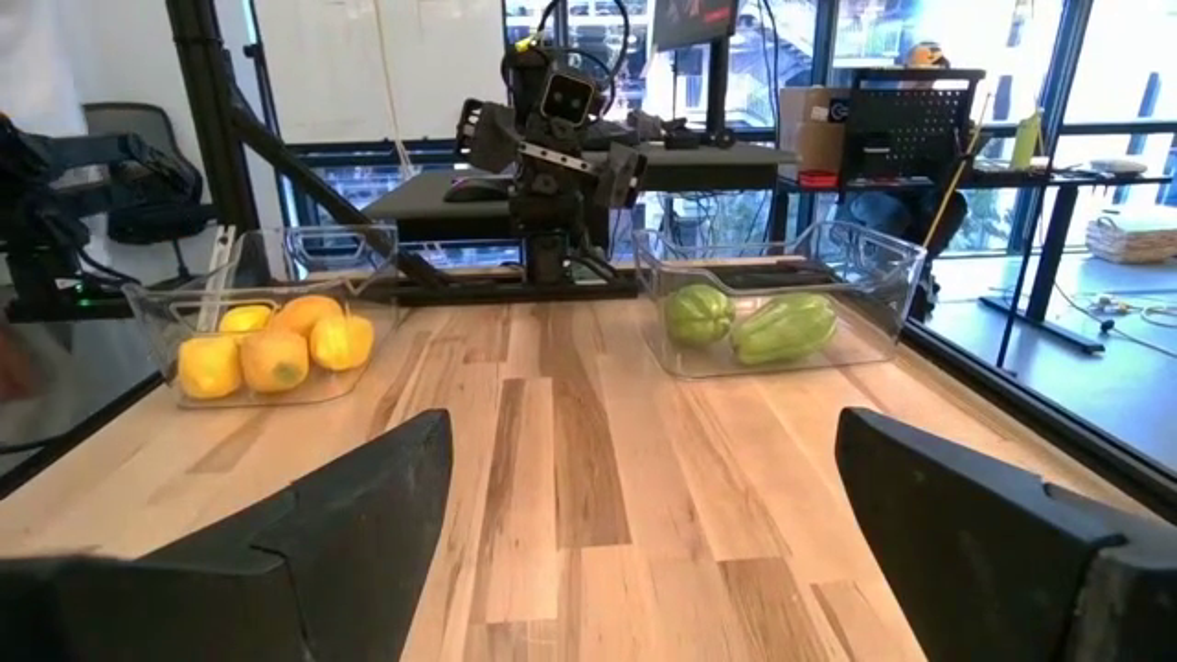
Prompt: Would the NumPy slice img[:, :img.shape[1] // 2] include the yellow toy lemon at (206, 361)?
Response: Yes

Prompt: Is there more horizontal room between the orange-yellow fruit at (276, 361) and the right edge of the photo than between it and the left edge?
Response: Yes

